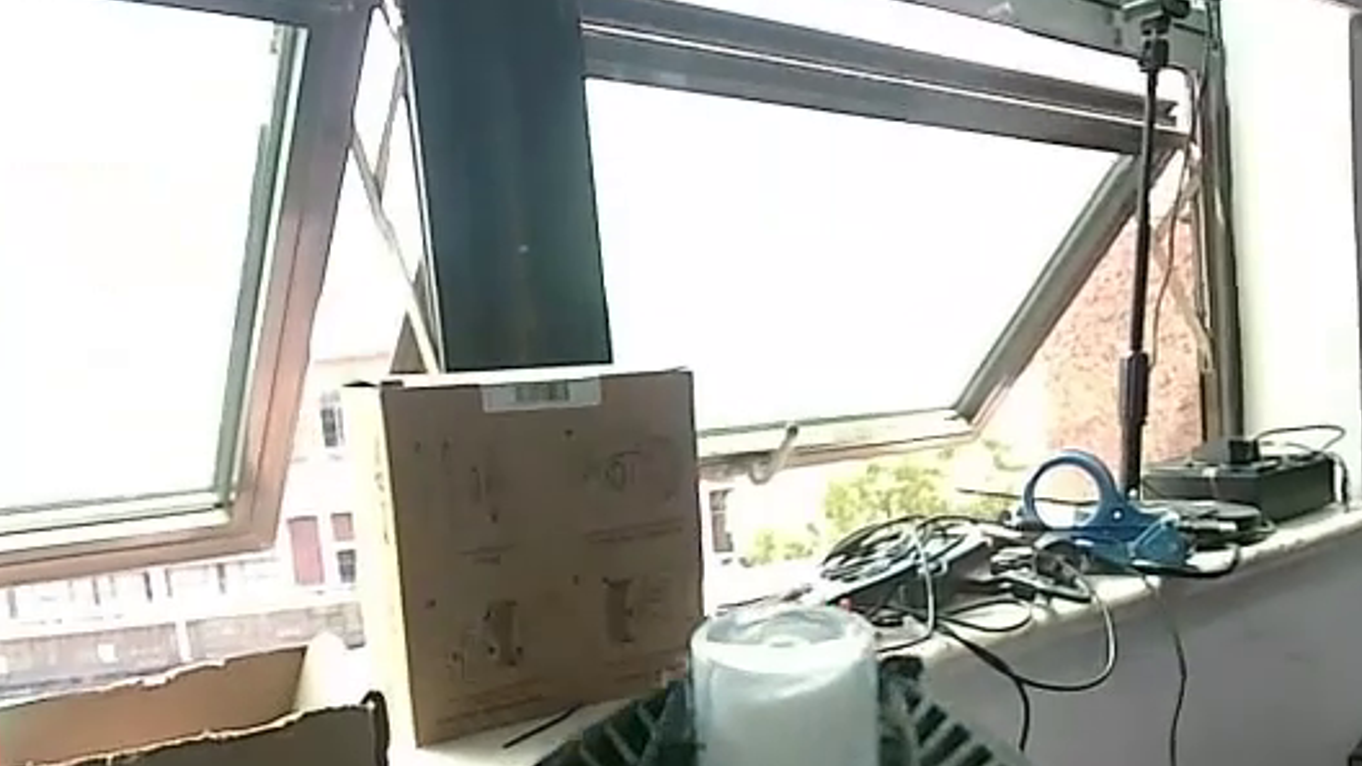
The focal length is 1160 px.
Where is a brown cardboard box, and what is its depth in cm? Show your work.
Position in the image: (527, 522)
Opposite edges: (517, 372), (542, 712)
Size in pixels = sqrt((542 - 517)**2 + (712 - 372)**2) = 341 px
Physical size ~ 17.9 cm
Distance = focal length * physical size / size in pixels = 1160 * 17.9 / 341 = 60.9 cm
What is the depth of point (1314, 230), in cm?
112.7
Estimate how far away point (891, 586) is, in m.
0.77
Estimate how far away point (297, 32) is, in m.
0.74
